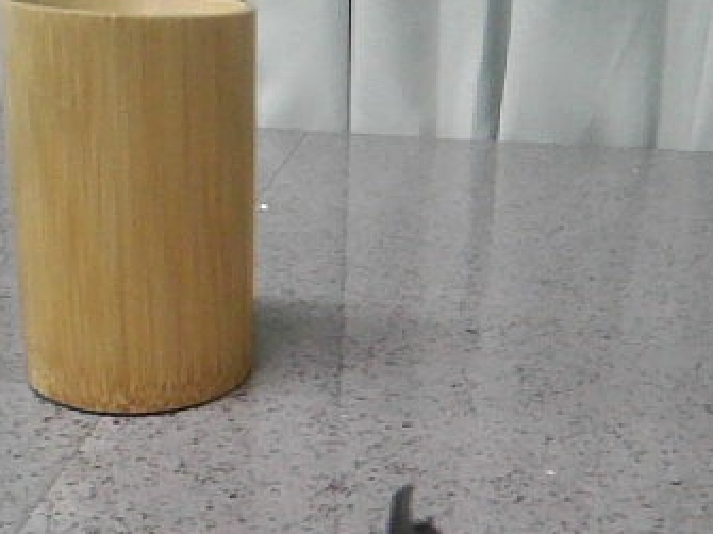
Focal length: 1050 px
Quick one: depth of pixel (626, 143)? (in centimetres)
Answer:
75.6 cm
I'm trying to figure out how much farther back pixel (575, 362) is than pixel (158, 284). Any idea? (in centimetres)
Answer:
6.6 cm
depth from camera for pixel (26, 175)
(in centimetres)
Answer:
33.5 cm
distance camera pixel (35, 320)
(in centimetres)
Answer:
35.2 cm
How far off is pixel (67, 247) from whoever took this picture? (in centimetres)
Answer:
33.3 cm
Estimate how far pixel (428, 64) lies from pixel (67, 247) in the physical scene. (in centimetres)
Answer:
47.8 cm
